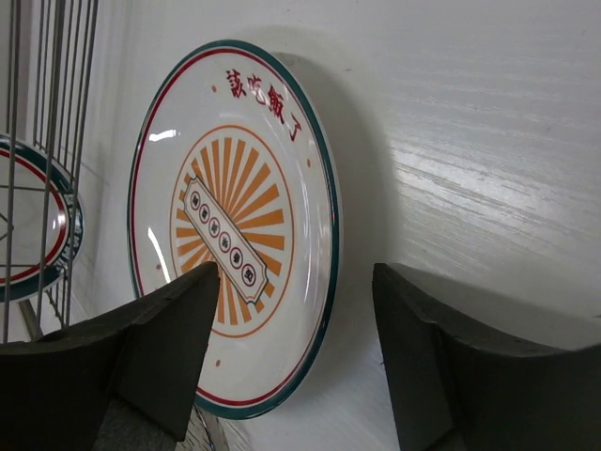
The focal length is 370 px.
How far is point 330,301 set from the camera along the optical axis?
14.1 cm

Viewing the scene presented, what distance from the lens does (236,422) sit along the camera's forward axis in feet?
0.731

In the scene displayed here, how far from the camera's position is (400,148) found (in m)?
0.143

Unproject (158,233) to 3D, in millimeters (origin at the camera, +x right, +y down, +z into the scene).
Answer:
(-110, 8, 269)

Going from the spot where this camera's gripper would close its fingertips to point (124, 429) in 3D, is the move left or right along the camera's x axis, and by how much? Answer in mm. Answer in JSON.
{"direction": "left", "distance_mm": 32}

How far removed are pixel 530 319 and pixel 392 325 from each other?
0.142ft

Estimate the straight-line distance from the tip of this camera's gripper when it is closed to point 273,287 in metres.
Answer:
0.045

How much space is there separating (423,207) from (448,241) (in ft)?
0.052

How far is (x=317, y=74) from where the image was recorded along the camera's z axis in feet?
0.562

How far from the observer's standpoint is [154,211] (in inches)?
10.55

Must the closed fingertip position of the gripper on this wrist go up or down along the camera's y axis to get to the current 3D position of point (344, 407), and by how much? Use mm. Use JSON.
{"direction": "down", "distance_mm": 64}

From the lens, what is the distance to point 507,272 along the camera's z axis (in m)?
0.118

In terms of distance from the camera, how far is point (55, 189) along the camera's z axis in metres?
0.360

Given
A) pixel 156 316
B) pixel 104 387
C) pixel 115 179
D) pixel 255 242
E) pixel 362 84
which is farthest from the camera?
pixel 115 179

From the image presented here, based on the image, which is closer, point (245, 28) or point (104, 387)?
point (104, 387)

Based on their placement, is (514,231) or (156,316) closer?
(156,316)

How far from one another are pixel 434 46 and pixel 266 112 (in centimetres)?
8.5

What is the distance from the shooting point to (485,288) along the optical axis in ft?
0.401

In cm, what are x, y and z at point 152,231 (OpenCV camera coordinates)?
(-11.4, 0.6, 26.9)

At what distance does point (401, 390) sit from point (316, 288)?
0.243ft

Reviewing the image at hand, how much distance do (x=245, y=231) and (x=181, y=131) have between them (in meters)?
0.090

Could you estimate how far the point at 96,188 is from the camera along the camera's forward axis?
39.0 centimetres

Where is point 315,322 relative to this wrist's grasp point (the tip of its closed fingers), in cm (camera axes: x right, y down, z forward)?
(0.9, 2.5, 1.4)

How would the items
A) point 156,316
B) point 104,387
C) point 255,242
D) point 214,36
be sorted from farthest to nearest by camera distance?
point 214,36 → point 255,242 → point 156,316 → point 104,387

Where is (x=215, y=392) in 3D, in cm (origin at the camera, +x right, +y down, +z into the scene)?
(-5.2, 9.5, 20.5)

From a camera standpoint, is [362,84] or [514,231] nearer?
[514,231]

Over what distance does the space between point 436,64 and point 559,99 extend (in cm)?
4.3
